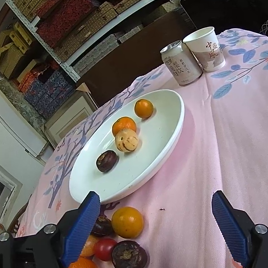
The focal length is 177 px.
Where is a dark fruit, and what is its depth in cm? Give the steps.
Pixel: (107, 161)
Edges: (98, 169), (115, 152)
Size in the image = √((115 − 98)² + (169 − 152)²) = 24 px
Physical size ≈ 4.3 cm
Depth = focal length × physical size ÷ size in the image = 177 × 4.3 ÷ 24 = 31.7 cm
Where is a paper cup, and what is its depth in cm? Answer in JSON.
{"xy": [205, 48], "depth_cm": 29.7}
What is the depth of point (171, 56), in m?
0.329
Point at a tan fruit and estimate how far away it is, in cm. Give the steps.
Pixel: (127, 140)
Edges: (123, 128), (130, 152)
Size in the image = √((130 − 123)² + (152 − 128)²) = 25 px
Physical size ≈ 4.1 cm
Depth = focal length × physical size ÷ size in the image = 177 × 4.1 ÷ 25 = 29.0 cm
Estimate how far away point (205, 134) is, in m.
0.234
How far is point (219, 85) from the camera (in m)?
0.284
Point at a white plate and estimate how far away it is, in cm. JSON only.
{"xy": [170, 112], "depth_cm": 30.6}
